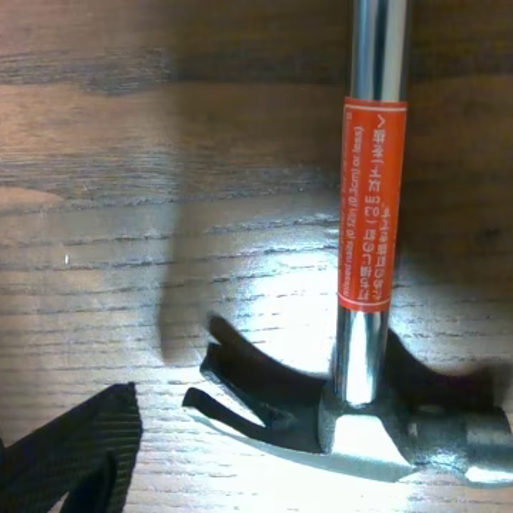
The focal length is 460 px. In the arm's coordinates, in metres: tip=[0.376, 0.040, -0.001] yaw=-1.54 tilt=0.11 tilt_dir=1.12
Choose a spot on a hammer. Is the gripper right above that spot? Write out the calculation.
Hammer: at (362, 428)
Going straight down, the gripper lands at: (315, 424)
Offset right in the image ~ 0.010 m
Offset up in the image ~ 0.003 m
Image right, in the arm's axes = (cos(yaw), sin(yaw)) = (cos(-1.54), sin(-1.54)) = (0.031, -1.000)
Image up, in the arm's axes = (-sin(yaw), cos(yaw)) = (1.000, 0.031)
Move = offset right * image right + offset up * image up = 0.010 * (0.031, -1.000) + 0.003 * (1.000, 0.031) = (0.003, -0.010) m
Target = tip + move = (0.376, 0.040) + (0.003, -0.010) = (0.379, 0.030) m
Distance to move = sqrt(0.003**2 + (-0.010)**2) = 0.010 m
Lined up (within 0.02 m)? 0.010 < 0.02, so yes
